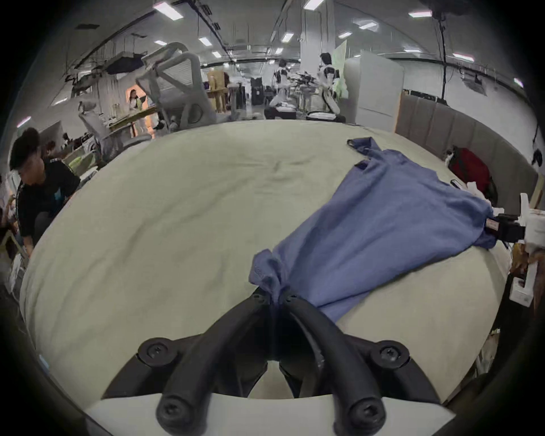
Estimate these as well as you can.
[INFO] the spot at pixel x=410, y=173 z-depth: 315 mm
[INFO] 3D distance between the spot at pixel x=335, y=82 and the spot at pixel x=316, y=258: 3432 mm
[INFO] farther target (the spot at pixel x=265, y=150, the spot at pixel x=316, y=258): the spot at pixel x=265, y=150
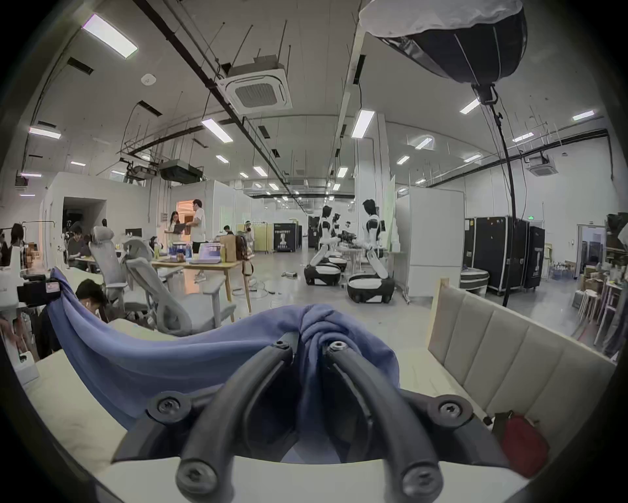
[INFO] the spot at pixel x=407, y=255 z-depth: 2724 mm
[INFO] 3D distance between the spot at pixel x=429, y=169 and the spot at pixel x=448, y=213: 7084 mm
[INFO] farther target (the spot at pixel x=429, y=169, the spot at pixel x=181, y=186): the spot at pixel x=429, y=169
